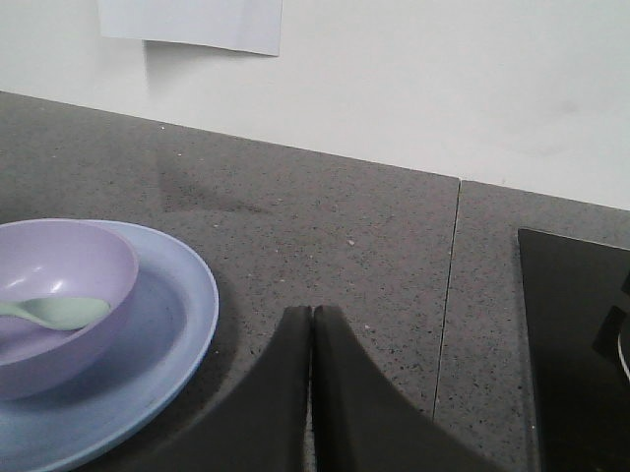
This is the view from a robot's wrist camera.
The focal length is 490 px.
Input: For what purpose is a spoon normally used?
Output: A spoon is normally used for stirring, serving or eating food.
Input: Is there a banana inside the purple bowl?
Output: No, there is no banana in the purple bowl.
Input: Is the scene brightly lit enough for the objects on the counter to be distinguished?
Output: Yes, adequately lit.
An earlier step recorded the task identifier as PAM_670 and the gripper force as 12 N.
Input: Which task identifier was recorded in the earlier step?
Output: PAM_670
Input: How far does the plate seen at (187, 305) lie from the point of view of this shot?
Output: 34.1 centimetres
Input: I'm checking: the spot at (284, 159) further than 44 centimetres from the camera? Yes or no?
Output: yes
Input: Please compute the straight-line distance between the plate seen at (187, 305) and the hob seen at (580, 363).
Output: 27.4 centimetres
